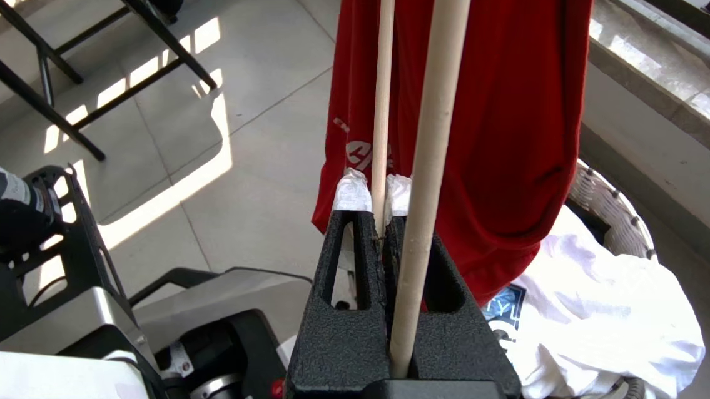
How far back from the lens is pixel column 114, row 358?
43.6 cm
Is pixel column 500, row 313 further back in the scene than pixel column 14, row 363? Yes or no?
Yes
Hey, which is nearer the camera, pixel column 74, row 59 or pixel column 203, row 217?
Pixel column 203, row 217
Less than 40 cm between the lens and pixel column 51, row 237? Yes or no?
No
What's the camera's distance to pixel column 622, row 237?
52.9 cm
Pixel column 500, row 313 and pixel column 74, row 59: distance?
169.1 cm
